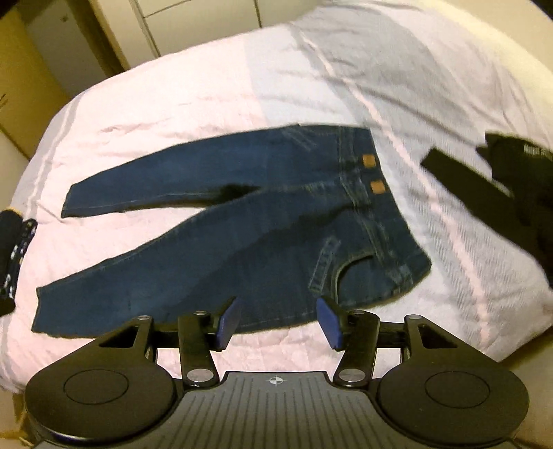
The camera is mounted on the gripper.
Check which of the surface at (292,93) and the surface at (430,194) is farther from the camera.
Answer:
Farther: the surface at (292,93)
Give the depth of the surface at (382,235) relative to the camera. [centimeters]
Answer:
It's about 41.1 centimeters away.
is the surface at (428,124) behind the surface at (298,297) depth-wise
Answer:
yes
